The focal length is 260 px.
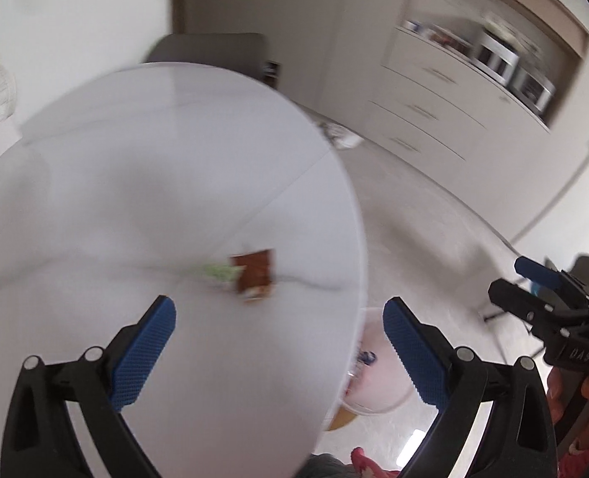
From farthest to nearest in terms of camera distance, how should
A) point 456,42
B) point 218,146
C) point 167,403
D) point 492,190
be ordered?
point 492,190 > point 456,42 > point 218,146 > point 167,403

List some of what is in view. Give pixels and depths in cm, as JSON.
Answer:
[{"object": "round white table", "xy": [116, 210], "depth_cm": 31.8}, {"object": "pale green wrapper", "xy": [217, 271], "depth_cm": 29.4}, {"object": "brown wrapper", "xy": [256, 275], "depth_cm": 30.7}]

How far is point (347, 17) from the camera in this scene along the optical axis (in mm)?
1215

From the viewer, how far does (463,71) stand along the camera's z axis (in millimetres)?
1073

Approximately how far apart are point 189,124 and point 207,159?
0.124 meters

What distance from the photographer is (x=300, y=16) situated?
1354 millimetres

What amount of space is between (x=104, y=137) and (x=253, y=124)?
1.053 feet

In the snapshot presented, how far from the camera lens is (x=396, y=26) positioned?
110.6 centimetres

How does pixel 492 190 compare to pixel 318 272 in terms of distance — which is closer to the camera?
pixel 318 272

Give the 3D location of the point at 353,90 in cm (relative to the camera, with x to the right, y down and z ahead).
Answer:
(43.4, -106.1, 161.2)

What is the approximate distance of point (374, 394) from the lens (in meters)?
0.557

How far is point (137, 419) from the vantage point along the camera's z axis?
0.611 ft

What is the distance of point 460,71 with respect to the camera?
42.57 inches

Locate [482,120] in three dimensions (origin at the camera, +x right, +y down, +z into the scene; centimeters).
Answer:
(121.1, -73.6, 119.8)

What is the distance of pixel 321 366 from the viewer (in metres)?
0.265

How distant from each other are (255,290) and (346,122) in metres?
1.861

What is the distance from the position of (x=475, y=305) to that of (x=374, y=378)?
41.59 inches

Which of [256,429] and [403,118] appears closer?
[256,429]
